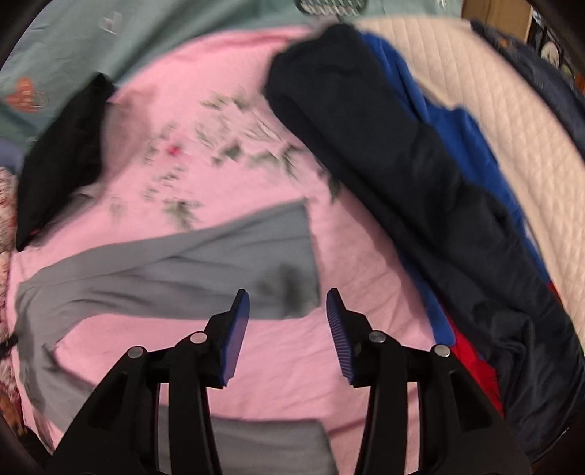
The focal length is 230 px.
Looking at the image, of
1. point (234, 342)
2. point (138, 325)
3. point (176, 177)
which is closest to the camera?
point (234, 342)

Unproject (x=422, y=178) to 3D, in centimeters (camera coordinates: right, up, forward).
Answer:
(11.7, 5.3, 16.9)

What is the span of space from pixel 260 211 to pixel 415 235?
0.14 meters

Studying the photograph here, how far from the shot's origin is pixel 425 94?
0.642 ft

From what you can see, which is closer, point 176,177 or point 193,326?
point 193,326

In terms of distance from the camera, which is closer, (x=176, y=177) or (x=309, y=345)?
(x=309, y=345)

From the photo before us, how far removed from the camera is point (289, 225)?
0.19 meters

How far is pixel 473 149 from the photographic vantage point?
156 mm

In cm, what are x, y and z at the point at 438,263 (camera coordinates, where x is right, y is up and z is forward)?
(12.3, -2.1, 15.5)

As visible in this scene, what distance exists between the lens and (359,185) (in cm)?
18.8

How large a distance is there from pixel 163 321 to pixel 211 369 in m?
0.14

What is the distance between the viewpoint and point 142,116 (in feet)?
0.83

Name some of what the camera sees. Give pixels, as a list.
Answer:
- white quilted cover [493, 120]

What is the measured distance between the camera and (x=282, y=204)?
200mm

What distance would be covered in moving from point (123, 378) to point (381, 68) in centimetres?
33.5

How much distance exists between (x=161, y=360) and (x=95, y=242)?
247 mm

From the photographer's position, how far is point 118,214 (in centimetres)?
21.5

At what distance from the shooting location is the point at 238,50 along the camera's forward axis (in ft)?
0.90
